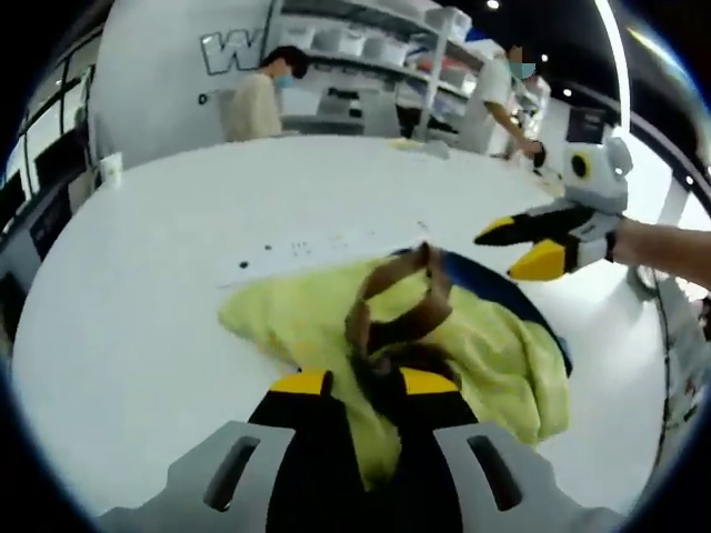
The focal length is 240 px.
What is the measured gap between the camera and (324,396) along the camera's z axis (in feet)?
0.275

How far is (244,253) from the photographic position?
0.227m

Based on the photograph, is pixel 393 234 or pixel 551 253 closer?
pixel 551 253

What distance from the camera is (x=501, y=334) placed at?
0.457 ft

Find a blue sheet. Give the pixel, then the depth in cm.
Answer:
[506, 298], 18.7 cm

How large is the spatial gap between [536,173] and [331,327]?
6.203ft

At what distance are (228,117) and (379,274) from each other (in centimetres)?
116.3

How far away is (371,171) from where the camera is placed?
472mm

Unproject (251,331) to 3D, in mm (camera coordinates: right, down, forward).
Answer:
(-78, 46, 152)

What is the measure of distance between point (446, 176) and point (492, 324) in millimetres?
514

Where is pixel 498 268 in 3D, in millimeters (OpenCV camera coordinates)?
(182, 2, 276)

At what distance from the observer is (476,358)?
0.418 ft

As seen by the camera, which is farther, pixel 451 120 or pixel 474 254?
pixel 451 120

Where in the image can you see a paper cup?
(111, 167)

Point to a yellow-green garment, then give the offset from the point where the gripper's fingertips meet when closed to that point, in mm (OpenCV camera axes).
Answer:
(478, 344), offset (77, -1, 7)

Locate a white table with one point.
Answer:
(167, 278)

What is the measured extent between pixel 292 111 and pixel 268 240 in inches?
74.65

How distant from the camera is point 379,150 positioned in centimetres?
64.2

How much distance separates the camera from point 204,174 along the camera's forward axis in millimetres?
382

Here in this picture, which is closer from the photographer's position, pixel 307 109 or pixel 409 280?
pixel 409 280

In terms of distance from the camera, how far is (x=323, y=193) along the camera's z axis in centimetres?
35.4
